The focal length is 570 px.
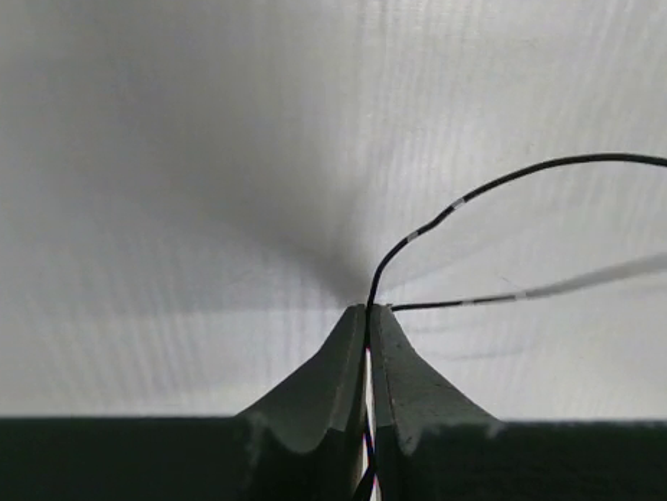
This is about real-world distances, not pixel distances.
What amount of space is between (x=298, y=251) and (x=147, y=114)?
4.7cm

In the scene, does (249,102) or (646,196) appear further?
(646,196)

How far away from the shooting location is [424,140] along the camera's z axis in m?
0.13

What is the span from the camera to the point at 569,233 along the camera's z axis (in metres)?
0.15

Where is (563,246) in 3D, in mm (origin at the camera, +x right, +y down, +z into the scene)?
(65, -1, 156)

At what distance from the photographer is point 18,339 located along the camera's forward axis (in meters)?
0.14

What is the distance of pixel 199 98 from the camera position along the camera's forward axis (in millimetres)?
119

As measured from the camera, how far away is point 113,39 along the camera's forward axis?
0.363ft

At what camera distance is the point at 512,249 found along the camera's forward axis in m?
0.15

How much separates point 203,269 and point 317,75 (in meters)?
0.06

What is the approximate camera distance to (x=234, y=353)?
158mm

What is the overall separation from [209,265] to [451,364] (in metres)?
0.08

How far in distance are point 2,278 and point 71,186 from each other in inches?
1.18

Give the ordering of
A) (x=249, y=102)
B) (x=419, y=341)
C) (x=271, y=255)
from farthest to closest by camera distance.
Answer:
(x=419, y=341), (x=271, y=255), (x=249, y=102)

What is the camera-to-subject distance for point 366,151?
0.430 feet

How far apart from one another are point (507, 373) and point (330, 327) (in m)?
0.07

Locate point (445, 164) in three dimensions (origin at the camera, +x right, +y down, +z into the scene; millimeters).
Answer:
(27, -21, 136)

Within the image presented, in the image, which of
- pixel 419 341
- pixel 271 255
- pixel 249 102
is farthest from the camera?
pixel 419 341

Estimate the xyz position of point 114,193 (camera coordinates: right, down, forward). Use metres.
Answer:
(-0.048, -0.012, 0.128)

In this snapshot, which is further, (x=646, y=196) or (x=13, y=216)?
(x=646, y=196)

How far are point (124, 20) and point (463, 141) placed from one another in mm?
76

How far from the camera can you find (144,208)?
0.428ft
